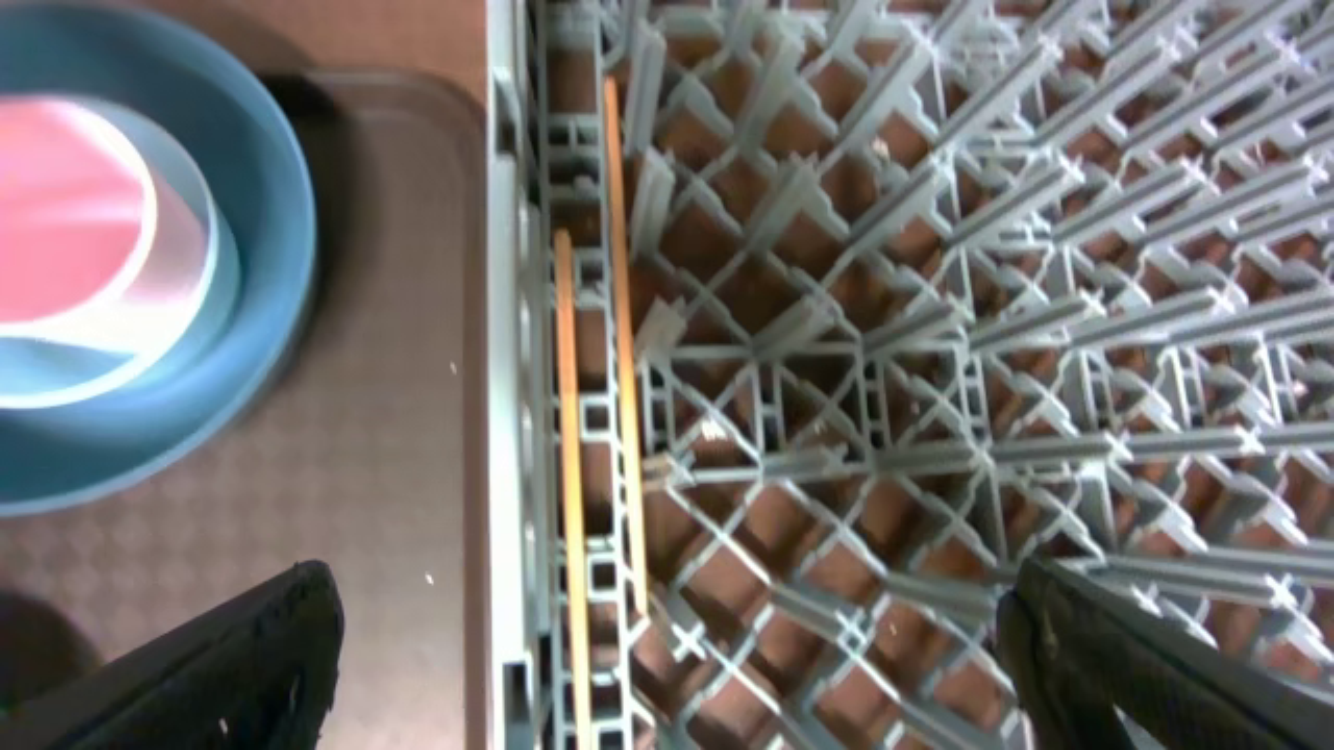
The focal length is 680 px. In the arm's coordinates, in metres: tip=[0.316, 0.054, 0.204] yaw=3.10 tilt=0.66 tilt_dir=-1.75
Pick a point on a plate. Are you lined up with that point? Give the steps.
Plate: at (90, 446)
Going straight down, the gripper lands at: (614, 558)
Offset right in the image ≈ -0.214 m
Offset up in the image ≈ 0.043 m
Image right, in the arm's axes = (cos(yaw), sin(yaw)) = (cos(3.10), sin(3.10)) = (-0.999, 0.042)
Image up, in the arm's axes = (-sin(yaw), cos(yaw)) = (-0.042, -0.999)
Move = offset right * image right + offset up * image up = -0.214 * (-0.999, 0.042) + 0.043 * (-0.042, -0.999) = (0.212, -0.052) m
Goal = tip + move = (0.316, 0.054) + (0.212, -0.052) = (0.528, 0.002) m
Distance to move = sqrt(0.212^2 + (-0.052)^2) = 0.218 m
Lined up (within 0.02 m)? 0.218 >= 0.02, so no
